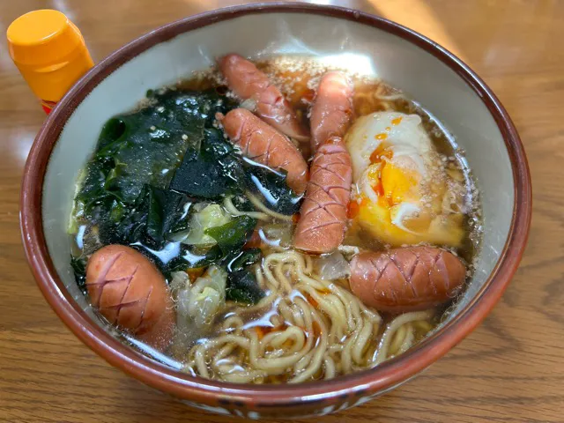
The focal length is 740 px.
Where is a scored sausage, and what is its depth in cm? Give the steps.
Pixel: (406, 278)
Edges: (350, 281), (465, 274)
Apparent size = √((465 - 350)² + (281 - 274)²) = 115 px
Physical size ≈ 5.0 cm
Depth = focal length · physical size / apparent size = 740 · 5.0 / 115 = 32.2 cm
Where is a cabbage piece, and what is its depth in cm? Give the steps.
Pixel: (199, 298)
Edges: (180, 330), (218, 267)
Apparent size = √((218 - 180)² + (330 - 267)²) = 74 px
Physical size ≈ 3.1 cm
Depth = focal length · physical size / apparent size = 740 · 3.1 / 74 = 31.0 cm
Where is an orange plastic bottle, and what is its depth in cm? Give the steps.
Pixel: (48, 54)
Edges: (32, 11), (63, 94)
Apparent size = √((63 - 32)² + (94 - 11)²) = 89 px
Physical size ≈ 4.1 cm
Depth = focal length · physical size / apparent size = 740 · 4.1 / 89 = 34.1 cm
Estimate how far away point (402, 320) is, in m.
0.316
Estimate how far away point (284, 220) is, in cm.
34.5
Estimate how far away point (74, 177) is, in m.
0.344
